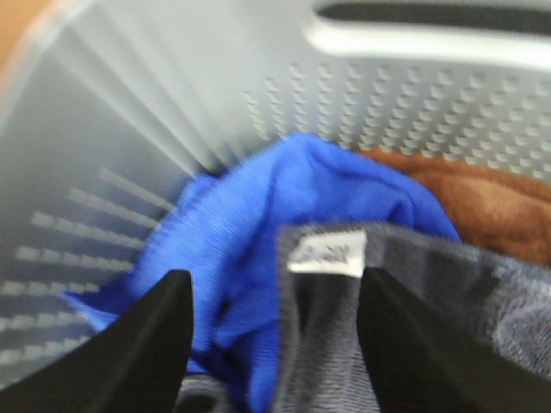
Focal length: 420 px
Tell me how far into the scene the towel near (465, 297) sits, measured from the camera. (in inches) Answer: about 6.0 inches
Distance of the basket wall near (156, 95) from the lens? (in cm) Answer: about 15.2 centimeters
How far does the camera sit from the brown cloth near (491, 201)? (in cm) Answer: about 19.2 centimeters
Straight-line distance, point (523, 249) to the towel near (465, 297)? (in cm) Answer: about 5.8 centimeters
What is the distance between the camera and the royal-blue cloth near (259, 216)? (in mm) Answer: about 183 millimeters
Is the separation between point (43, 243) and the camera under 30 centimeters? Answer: yes
